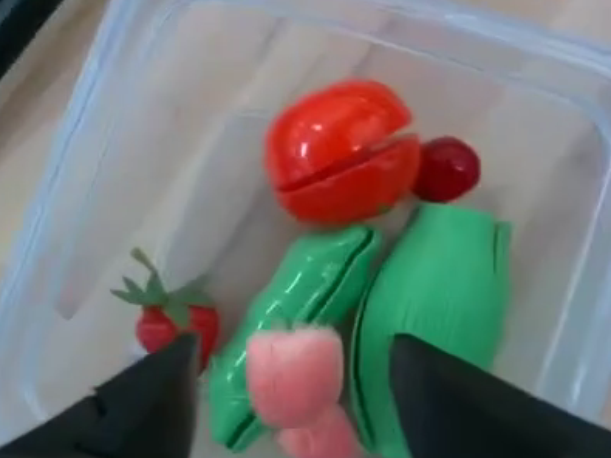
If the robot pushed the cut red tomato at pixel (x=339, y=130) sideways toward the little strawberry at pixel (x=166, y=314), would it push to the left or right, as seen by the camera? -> Left.
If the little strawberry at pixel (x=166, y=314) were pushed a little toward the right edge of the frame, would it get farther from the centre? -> No.
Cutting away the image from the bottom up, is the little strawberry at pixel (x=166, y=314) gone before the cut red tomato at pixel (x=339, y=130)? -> Yes.
